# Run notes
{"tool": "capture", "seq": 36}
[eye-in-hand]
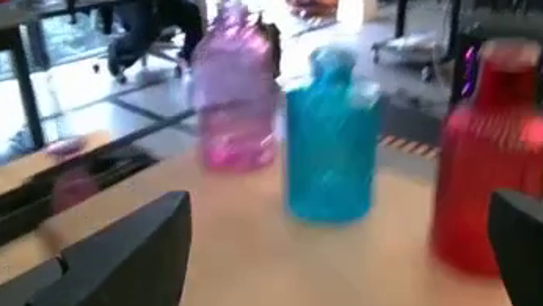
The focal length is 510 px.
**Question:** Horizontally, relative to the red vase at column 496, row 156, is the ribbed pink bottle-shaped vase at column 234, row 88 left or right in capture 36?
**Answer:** left

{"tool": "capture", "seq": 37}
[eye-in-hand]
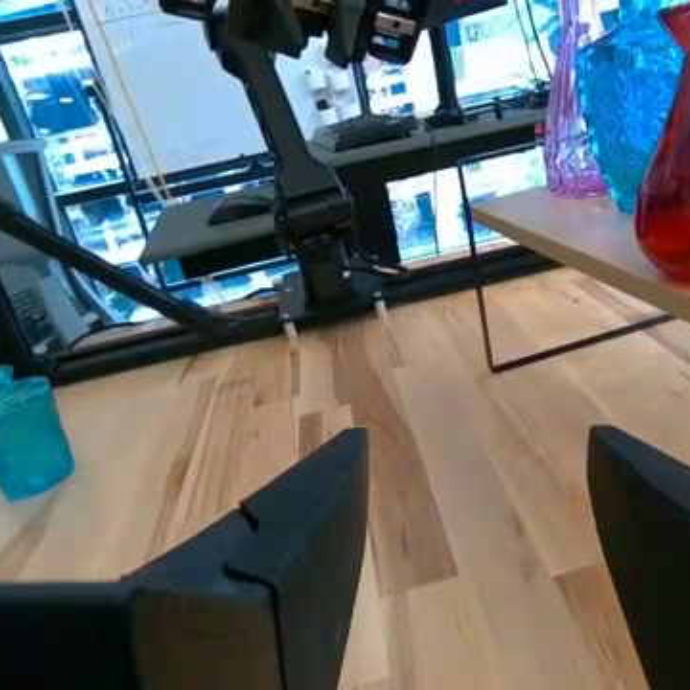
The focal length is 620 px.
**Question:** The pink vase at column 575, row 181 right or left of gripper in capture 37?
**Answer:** right

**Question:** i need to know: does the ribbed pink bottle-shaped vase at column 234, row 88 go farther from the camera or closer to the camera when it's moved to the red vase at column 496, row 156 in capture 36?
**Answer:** closer

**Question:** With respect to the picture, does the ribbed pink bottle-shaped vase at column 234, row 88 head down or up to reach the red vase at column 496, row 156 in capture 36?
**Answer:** down

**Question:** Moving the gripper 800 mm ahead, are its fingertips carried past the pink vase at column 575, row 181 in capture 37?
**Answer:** yes

